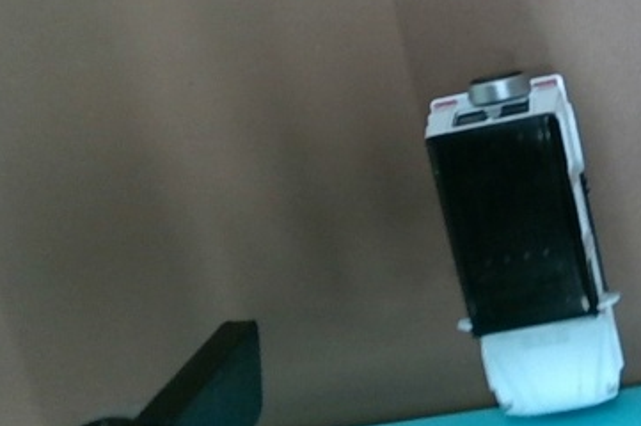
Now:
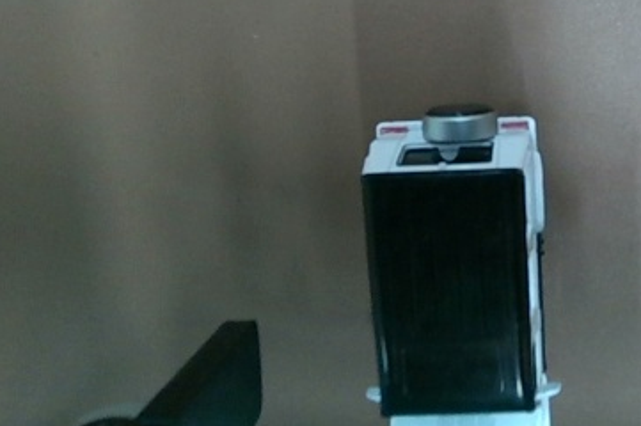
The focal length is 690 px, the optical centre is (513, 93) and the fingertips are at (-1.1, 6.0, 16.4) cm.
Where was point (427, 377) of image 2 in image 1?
[505, 300]
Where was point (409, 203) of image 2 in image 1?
[467, 156]
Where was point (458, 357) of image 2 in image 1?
[528, 280]
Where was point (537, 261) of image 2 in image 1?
[582, 192]
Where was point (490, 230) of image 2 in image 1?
[537, 168]
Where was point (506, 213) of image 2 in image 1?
[549, 151]
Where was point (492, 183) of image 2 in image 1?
[533, 128]
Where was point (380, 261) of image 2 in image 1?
[452, 208]
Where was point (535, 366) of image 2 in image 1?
[594, 278]
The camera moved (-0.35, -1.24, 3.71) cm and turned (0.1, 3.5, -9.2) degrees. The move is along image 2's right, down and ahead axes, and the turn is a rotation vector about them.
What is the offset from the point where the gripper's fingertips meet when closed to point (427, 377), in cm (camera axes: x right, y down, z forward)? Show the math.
Same point in image 1: (505, 300)
Lens distortion: small
Corrected for the turn = (505, 300) rotated by (-0.1, -3.5, 9.2) degrees = (430, 295)
Parallax in y = 295 − 377 = -82 px
Pixels from centre = 295 − 93 = 202 px
Depth = (focal length × move down − pixels from centre × move ahead) / parallax = (690 × (-1.24) − 202 × 3.71) / (-82) = (-855.6 − 749.42) / (-82) = -1605.02 / (-82) = 19.6 cm
Right of the camera = (x − centre x) × depth / focal length = (427 − 513) × 19.6 / 690 = -2.4 cm
Down from the camera = (y − centre y) × depth / focal length = (377 − 93) × 19.6 / 690 = 8.1 cm
Offset = (right, down, depth) − fingertips = (-2.4, 8.1, 19.6) − (-1.1, 6.0, 16.4) = (-1.3, 2.1, 3.2) cm
Is that point where the fingertips would close? no
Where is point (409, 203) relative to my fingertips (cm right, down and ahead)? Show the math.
Same point in image 1: (467, 156)
Lens distortion: small
Corrected for the turn = (467, 156) rotated by (-0.1, -3.5, 9.2) degrees = (415, 146)
Parallax in y = 146 − 203 = -57 px
Pixels from centre = 146 − 93 = 53 px
Depth = (focal length × move down − pixels from centre × move ahead) / parallax = (690 × (-1.24) − 53 × 3.71) / (-57) = (-855.6 − 196.63) / (-57) = -1052.23 / (-57) = 18.5 cm
Right of the camera = (x − centre x) × depth / focal length = (409 − 513) × 18.5 / 690 = -2.8 cm
Down from the camera = (y − centre y) × depth / focal length = (203 − 93) × 18.5 / 690 = 2.9 cm
Offset = (right, down, depth) − fingertips = (-2.8, 2.9, 18.5) − (-1.1, 6.0, 16.4) = (-1.7, -3.1, 2.1) cm
Is that point where the fingertips would close? no
